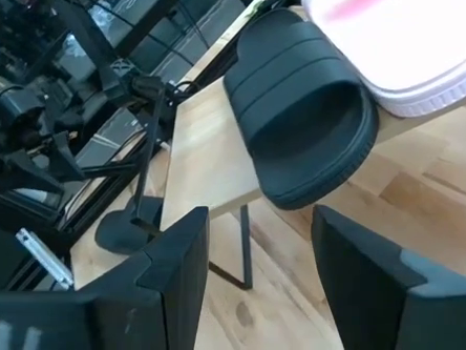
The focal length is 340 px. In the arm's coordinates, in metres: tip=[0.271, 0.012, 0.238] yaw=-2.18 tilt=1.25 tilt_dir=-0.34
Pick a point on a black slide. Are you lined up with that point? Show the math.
Black slide: pixel (301, 99)
Where the gripper would land if lowered straight down: below the picture
Gap right in the picture ≈ 0.003 m
Gap up in the picture ≈ 0.128 m
Picture right, in the arm's axes = (cos(yaw), sin(yaw)) = (cos(-2.18), sin(-2.18)) = (-0.572, -0.820)
Picture up, in the arm's axes = (-sin(yaw), cos(yaw)) = (0.820, -0.572)
Move = gap right * picture right + gap up * picture up = 0.003 * (-0.572, -0.820) + 0.128 * (0.820, -0.572) = (0.103, -0.076) m
New position = tip + move = (0.271, 0.012) + (0.103, -0.076) = (0.374, -0.064) m
Distance to move = sqrt(0.103^2 + (-0.076)^2) = 0.128 m
Lined up (within 0.02 m)? 0.128 >= 0.02, so no
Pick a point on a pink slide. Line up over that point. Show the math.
Pink slide: pixel (418, 36)
Where the gripper would land if lowered straight down: below the picture
Gap right in the picture ≈ 0.083 m
Gap up in the picture ≈ 0.148 m
Picture right, in the arm's axes = (cos(yaw), sin(yaw)) = (cos(-2.18), sin(-2.18)) = (-0.572, -0.820)
Picture up, in the arm's axes = (-sin(yaw), cos(yaw)) = (0.820, -0.572)
Move = gap right * picture right + gap up * picture up = 0.083 * (-0.572, -0.820) + 0.148 * (0.820, -0.572) = (0.074, -0.153) m
New position = tip + move = (0.271, 0.012) + (0.074, -0.153) = (0.345, -0.141) m
Distance to move = sqrt(0.074^2 + (-0.153)^2) = 0.170 m
Already lined up (within 0.02 m)? 0.170 >= 0.02, so no
